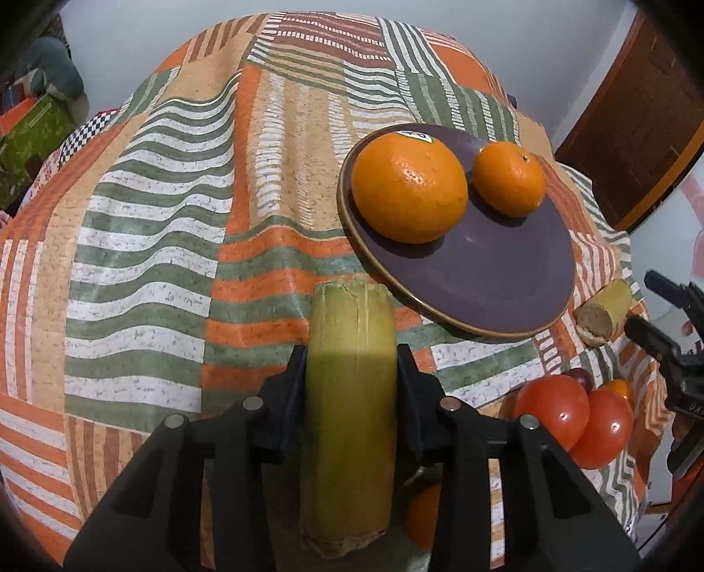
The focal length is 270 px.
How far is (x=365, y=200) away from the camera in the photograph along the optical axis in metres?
0.132

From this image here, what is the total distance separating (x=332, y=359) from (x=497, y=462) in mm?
97

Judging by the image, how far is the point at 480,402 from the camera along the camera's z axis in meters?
0.114

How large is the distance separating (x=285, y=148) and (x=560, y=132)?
2.309 m

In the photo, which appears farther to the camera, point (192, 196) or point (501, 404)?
point (192, 196)

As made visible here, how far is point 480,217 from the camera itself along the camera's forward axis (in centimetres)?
18.2

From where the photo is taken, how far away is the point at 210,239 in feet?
0.465

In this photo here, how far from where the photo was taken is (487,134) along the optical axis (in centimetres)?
30.4

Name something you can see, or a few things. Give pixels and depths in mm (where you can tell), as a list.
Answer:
- dark plum (581, 378)
- purple plate (483, 282): 153 mm

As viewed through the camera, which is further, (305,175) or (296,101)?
(296,101)

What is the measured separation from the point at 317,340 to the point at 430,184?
8.9 cm

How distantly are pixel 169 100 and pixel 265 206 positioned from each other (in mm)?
210

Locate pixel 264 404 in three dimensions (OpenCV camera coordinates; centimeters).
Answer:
(-2.7, 3.6, 7.3)

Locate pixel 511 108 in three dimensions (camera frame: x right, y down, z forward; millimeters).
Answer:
(282, -311, 342)

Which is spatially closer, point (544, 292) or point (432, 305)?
point (432, 305)

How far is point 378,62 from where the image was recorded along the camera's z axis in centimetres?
28.9

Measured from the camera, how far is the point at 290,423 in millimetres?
71

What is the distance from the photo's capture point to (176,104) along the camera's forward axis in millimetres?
178
